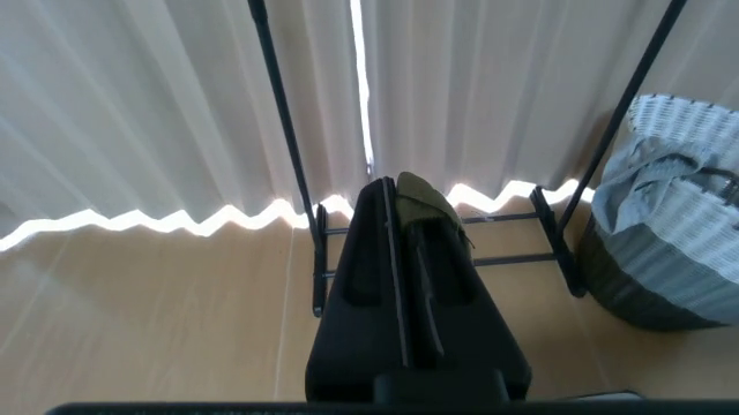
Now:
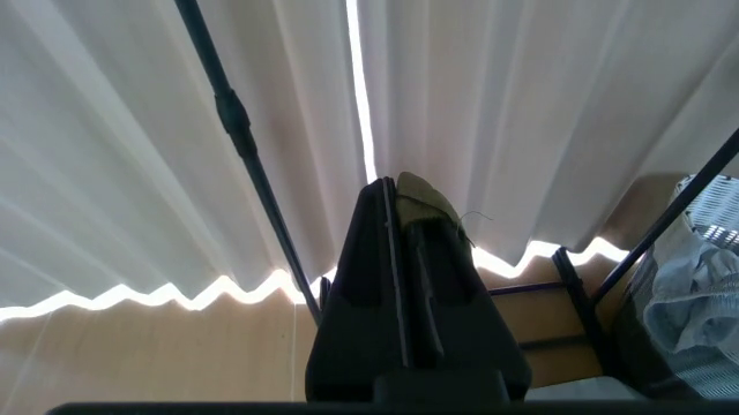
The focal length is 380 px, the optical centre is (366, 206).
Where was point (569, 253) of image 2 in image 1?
[544, 191]
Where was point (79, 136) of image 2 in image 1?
[117, 37]
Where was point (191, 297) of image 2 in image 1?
[198, 222]
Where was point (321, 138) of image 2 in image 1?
[320, 51]
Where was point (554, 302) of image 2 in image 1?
[528, 230]
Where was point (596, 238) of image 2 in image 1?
[569, 179]
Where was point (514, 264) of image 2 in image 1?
[493, 197]
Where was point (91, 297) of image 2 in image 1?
[109, 217]
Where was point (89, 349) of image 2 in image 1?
[105, 265]
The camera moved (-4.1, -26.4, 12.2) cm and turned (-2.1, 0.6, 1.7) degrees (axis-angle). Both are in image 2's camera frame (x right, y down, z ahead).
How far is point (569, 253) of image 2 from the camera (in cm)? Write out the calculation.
In image 1: (544, 191)
Lens distortion: small
Corrected for the turn = (544, 191) rotated by (2.1, -0.6, -1.7) degrees = (539, 172)
Parallax in y = 172 - 253 = -81 px
Pixels from centre = 172 - 206 = -34 px
Depth = (focal length · move down - pixels from centre · move ahead) / parallax = (380 · (-26.4) - (-34) · 12.2) / (-81) = (-10032 - (-414.8)) / (-81) = -9617.2 / (-81) = 118.7 cm
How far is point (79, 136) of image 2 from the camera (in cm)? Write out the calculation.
In image 1: (117, 37)
Lens distortion: small
Corrected for the turn = (117, 37) rotated by (2.1, -0.6, -1.7) degrees = (102, 27)
Parallax in y = 27 - 136 = -109 px
Pixels from centre = 27 - 206 = -179 px
Depth = (focal length · move down - pixels from centre · move ahead) / parallax = (380 · (-26.4) - (-179) · 12.2) / (-109) = (-10032 - (-2183.8)) / (-109) = -7848.2 / (-109) = 72.0 cm
